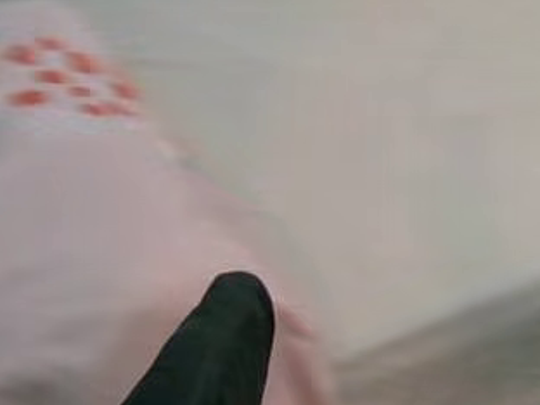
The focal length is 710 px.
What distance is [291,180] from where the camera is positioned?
0.83 meters

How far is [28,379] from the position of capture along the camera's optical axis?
1.605 feet

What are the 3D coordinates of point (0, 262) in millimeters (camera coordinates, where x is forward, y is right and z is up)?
(536, -190, -43)

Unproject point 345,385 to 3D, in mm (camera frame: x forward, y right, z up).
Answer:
(619, 66, -162)

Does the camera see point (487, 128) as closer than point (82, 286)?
No

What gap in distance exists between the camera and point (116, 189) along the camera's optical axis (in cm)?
62.2

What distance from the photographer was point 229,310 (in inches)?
3.68

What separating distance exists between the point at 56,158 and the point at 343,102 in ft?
1.42

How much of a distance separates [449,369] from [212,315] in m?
0.60

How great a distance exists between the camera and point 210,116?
921 millimetres

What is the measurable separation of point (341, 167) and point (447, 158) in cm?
13.4

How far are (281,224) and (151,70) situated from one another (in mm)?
359

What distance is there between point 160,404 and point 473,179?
79.8 cm

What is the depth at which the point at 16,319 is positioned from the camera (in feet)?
1.66

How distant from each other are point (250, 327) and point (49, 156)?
0.57 meters

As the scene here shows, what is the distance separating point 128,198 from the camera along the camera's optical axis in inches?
24.20

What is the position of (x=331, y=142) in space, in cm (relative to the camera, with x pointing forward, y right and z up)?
(88.3, 7.7, 7.4)

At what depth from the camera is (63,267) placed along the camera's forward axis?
0.54 m

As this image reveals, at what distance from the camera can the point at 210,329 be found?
8.8 cm
